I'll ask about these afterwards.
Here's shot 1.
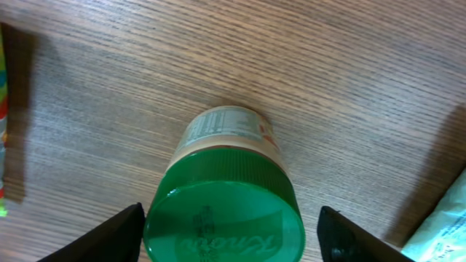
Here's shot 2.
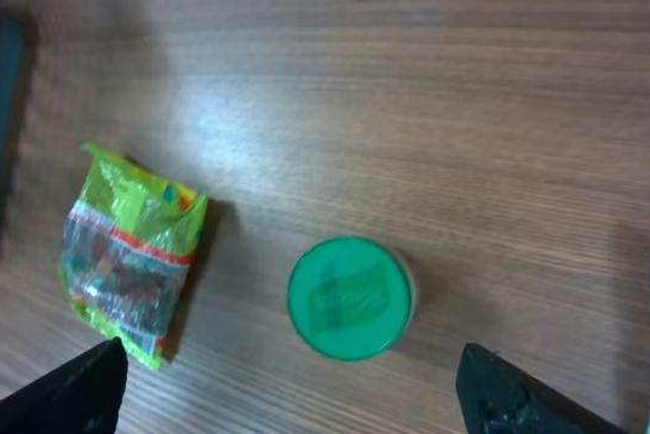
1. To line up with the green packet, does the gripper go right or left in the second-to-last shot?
Right
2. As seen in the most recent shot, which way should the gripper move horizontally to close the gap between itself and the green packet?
Left
